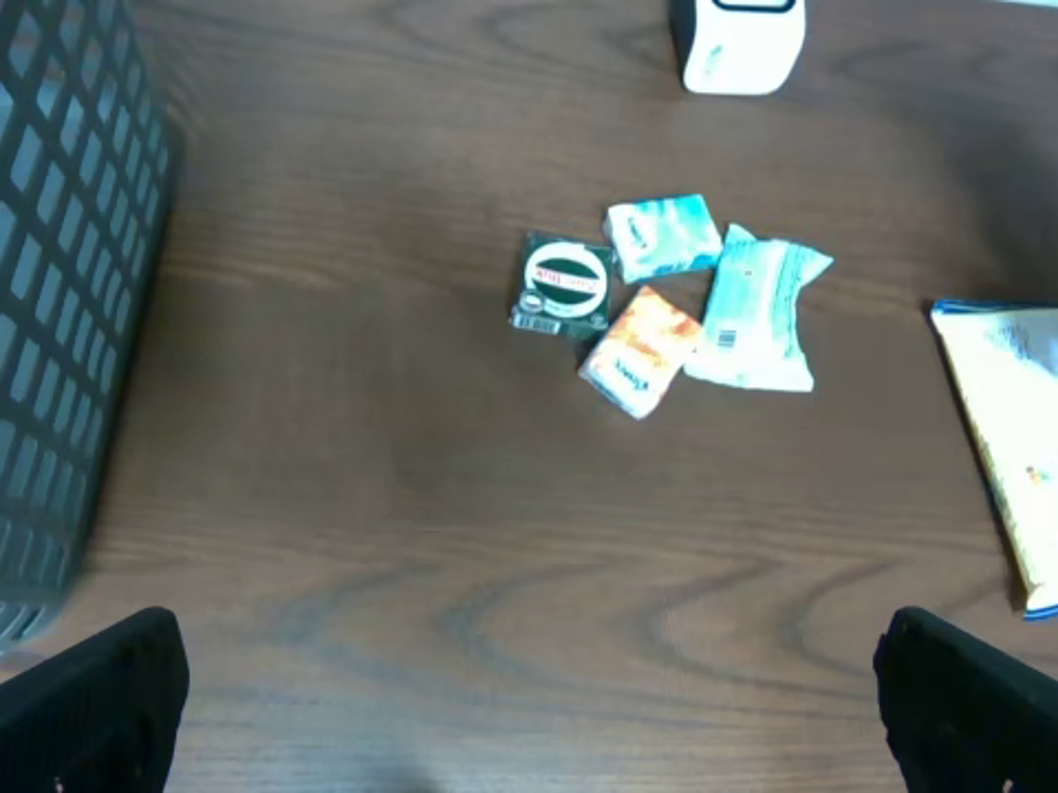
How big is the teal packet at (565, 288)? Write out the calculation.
True span ≈ 6.6 cm
Endpoints: (556, 334), (576, 241)
Span in the image = √((576 - 556)² + (334 - 241)²) = 95 px
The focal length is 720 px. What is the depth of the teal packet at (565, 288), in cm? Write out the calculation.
Depth = focal length · true span / span in the image = 720 · 6.6 / 95 = 50.0 cm
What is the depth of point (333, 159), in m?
0.51
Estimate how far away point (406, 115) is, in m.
0.54
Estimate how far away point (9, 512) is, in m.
0.30
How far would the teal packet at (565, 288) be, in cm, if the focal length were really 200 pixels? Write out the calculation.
Depth = focal length · true span / span in the image = 200 · 6.6 / 95 = 13.9 cm
